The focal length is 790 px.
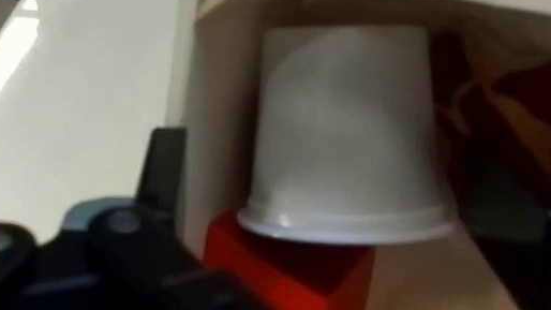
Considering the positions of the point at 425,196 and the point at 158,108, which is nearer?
the point at 425,196

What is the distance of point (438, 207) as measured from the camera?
6.87 inches

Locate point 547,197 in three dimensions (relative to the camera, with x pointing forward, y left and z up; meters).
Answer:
(0.145, -0.047, -0.007)

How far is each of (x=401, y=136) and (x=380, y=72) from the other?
0.014 meters

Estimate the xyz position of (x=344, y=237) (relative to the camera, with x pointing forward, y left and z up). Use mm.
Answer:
(165, -14, -16)

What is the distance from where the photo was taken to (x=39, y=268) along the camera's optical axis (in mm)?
116

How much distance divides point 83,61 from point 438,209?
0.125 meters

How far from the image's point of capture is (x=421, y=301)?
0.218 metres

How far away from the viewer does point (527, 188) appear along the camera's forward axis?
151 mm

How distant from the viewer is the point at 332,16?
0.614 feet

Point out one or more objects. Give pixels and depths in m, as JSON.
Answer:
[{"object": "red block", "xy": [302, 278], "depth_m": 0.177}, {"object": "coffee pod", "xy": [352, 134], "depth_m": 0.166}]

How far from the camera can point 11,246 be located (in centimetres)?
11.3

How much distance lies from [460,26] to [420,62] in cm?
2.3

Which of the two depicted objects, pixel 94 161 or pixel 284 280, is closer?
pixel 284 280

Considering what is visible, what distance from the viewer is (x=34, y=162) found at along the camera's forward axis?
10.36 inches

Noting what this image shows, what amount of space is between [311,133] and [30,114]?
0.129 meters

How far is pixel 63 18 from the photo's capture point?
0.796 feet

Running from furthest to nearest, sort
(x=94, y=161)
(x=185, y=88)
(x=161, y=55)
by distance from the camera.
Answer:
(x=94, y=161)
(x=161, y=55)
(x=185, y=88)
